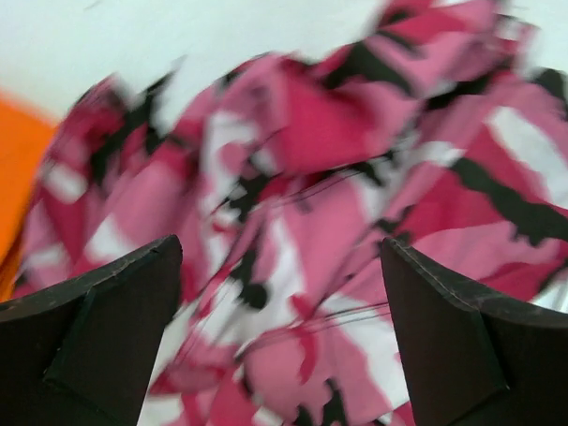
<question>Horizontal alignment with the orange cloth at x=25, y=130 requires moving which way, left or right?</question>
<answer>I'm going with left.</answer>
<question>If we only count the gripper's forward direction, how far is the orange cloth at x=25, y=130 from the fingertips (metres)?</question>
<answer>Approx. 0.192 m.</answer>
